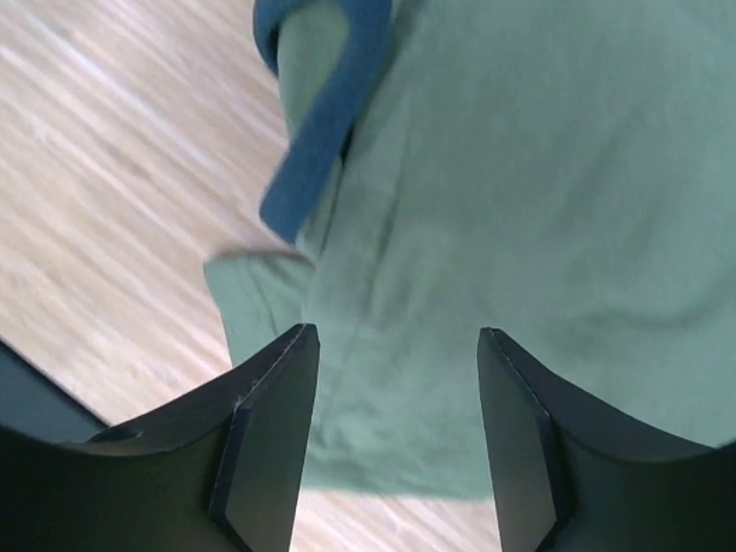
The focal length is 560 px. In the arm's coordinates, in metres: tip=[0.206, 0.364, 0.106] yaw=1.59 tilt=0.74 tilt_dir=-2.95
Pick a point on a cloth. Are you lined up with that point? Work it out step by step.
Cloth: pixel (598, 166)
Spot straight below the gripper: (423, 292)
Offset right in the image ≈ 0.061 m
Offset up in the image ≈ 0.049 m
Image right, in the arm's axes = (cos(yaw), sin(yaw)) = (cos(1.59), sin(1.59)) = (-0.019, 1.000)
Image up, in the arm's axes = (-sin(yaw), cos(yaw)) = (-1.000, -0.019)
Move = offset right * image right + offset up * image up = 0.061 * (-0.019, 1.000) + 0.049 * (-1.000, -0.019) = (-0.050, 0.060) m
Target = tip + move = (0.206, 0.364) + (-0.050, 0.060) = (0.156, 0.424) m
Distance to move = sqrt((-0.050)^2 + 0.060^2) = 0.078 m
Lined up (within 0.02 m)? 0.078 >= 0.02, so no
